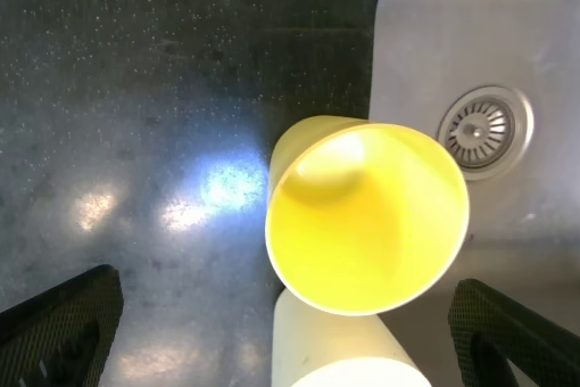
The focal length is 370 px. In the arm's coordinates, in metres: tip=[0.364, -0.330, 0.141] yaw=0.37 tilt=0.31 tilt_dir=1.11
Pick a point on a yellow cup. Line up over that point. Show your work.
Yellow cup: at (367, 215)
Going straight down, the gripper lands at: (232, 192)
Offset right in the picture ≈ 0.068 m
Offset up in the picture ≈ -0.006 m
Picture right, in the arm's axes = (cos(yaw), sin(yaw)) = (cos(0.37), sin(0.37)) = (0.932, 0.362)
Picture up, in the arm's axes = (-sin(yaw), cos(yaw)) = (-0.362, 0.932)
Move = offset right * picture right + offset up * picture up = 0.068 * (0.932, 0.362) + (-0.006) * (-0.362, 0.932) = (0.066, 0.019) m
New position = tip + move = (0.364, -0.330) + (0.066, 0.019) = (0.430, -0.311) m
Length of the move = sqrt(0.066^2 + 0.019^2) = 0.069 m
Lined up before the move (within 0.02 m)? 0.069 >= 0.02, so no
